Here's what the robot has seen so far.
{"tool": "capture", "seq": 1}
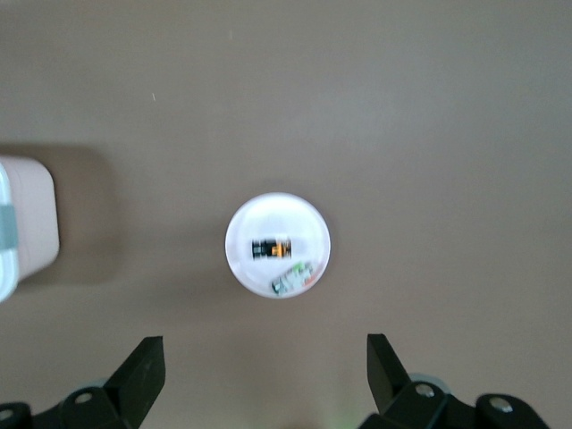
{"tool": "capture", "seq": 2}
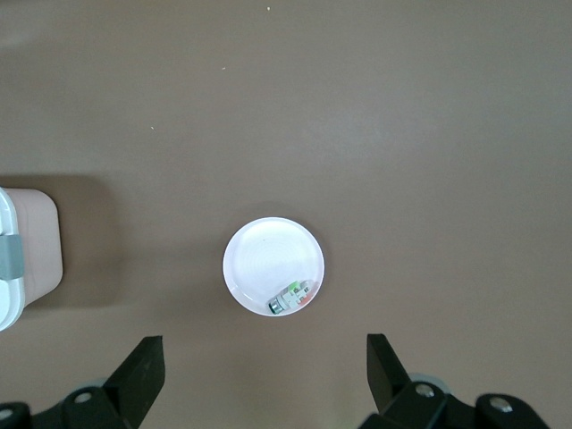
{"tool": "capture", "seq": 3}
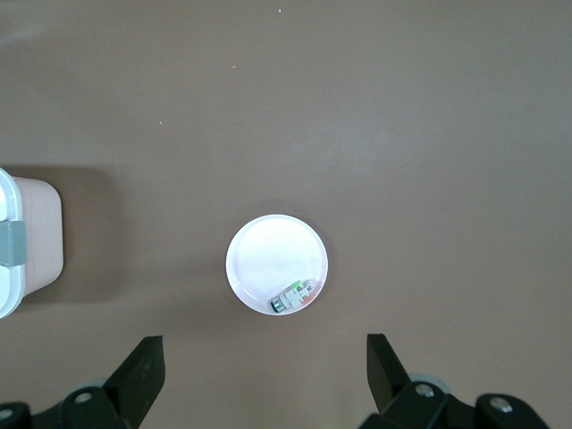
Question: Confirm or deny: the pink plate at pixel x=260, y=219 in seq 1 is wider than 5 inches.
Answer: yes

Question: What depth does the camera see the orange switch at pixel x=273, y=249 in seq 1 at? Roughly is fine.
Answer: About 25 inches from the camera.

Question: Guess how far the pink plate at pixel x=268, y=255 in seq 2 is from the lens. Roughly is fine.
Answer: Approximately 25 inches.

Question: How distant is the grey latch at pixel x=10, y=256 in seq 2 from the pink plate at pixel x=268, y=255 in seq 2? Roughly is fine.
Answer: About 16 inches, straight-line.

